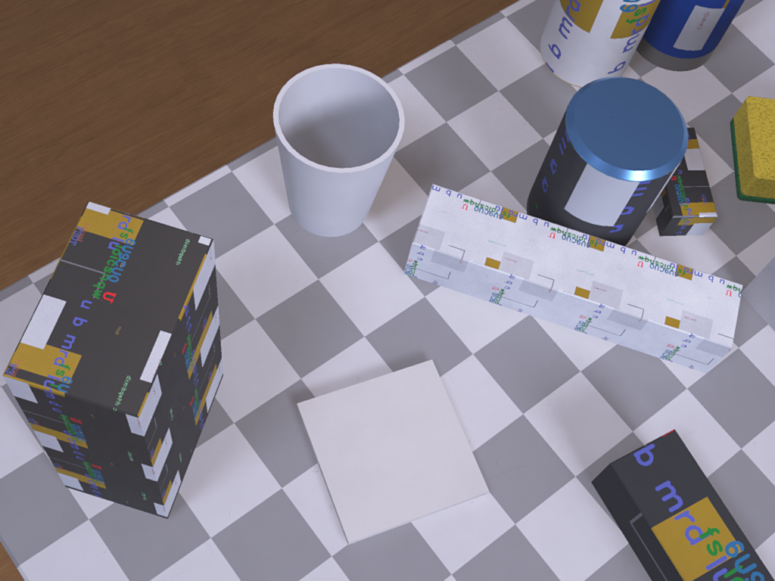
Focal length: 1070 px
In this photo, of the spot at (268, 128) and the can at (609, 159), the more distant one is the spot at (268, 128).
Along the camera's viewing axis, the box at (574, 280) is 0.65 m out.
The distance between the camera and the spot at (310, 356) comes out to 0.66 m.
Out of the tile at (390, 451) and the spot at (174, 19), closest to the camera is the tile at (390, 451).
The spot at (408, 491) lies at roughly 0.62 m from the camera.
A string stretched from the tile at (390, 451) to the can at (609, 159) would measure 0.21 m.
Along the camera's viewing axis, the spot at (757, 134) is 0.73 m out.
